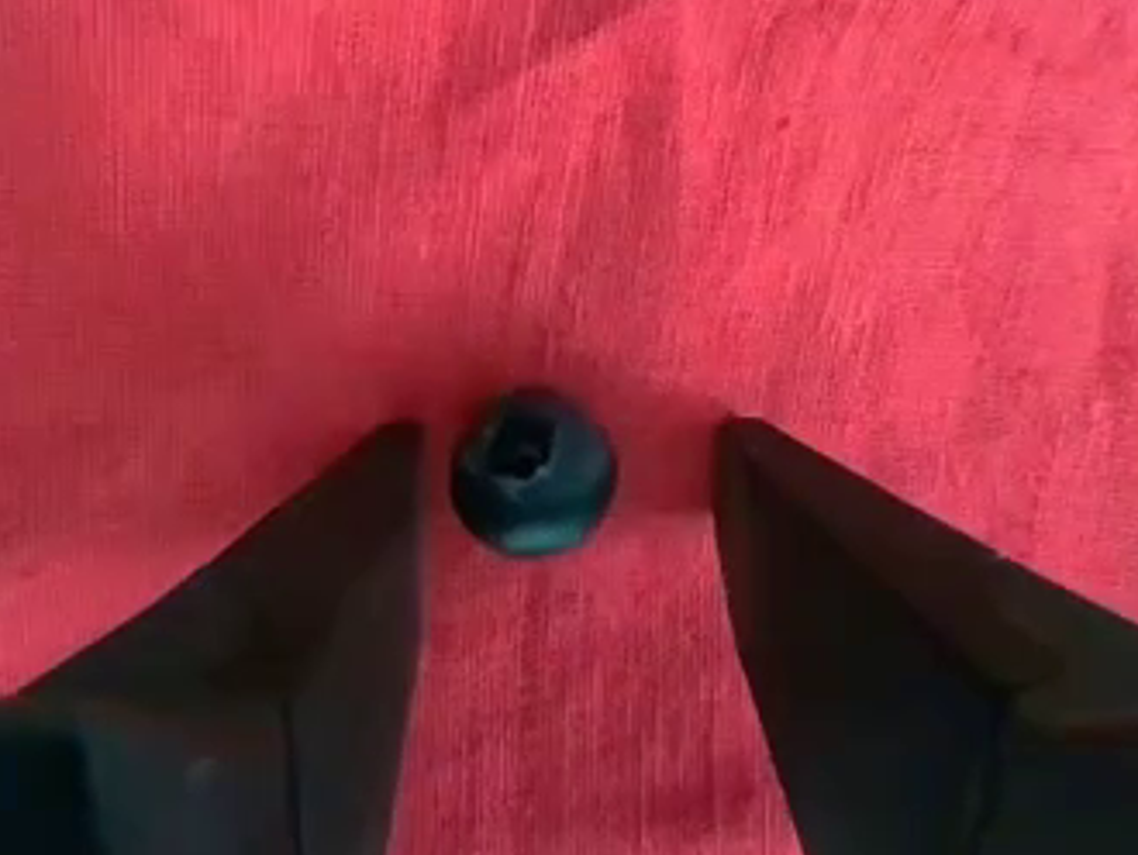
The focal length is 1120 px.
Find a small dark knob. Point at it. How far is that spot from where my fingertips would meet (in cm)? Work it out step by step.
Where the fingertips would meet: pixel (588, 464), depth ≈ 10.9 cm
Small dark knob: pixel (532, 463), depth ≈ 9.8 cm
Forward = object depth − fingertip depth = 9.8 − 10.9 = -1.1 cm
Right of the fingertips ≈ -0.6 cm
Down from the fingertips ≈ -0.2 cm
Straight-line distance = √(forward² + right² + down²) = √((-1.1)² + (-0.6)² + (-0.2)²) = 1.3 cm
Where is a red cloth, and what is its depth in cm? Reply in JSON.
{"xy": [94, 70], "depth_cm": 8.9}
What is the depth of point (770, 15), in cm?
9.2
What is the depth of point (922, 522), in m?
0.081
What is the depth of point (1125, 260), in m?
0.100
